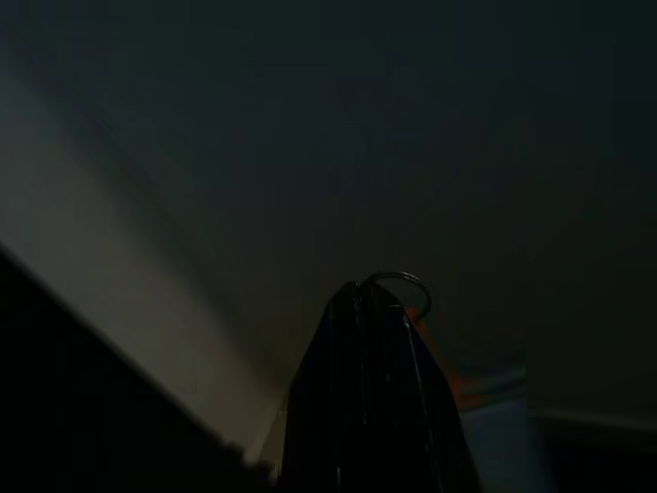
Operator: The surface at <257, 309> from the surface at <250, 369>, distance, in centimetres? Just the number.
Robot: 14.8
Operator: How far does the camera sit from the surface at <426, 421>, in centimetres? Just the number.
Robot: 6.7
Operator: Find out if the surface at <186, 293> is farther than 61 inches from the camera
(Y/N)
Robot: N
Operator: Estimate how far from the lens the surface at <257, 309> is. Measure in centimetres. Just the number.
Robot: 81.4
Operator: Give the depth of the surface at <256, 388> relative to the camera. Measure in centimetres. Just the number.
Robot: 88.5
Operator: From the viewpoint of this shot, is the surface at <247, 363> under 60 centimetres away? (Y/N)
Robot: N
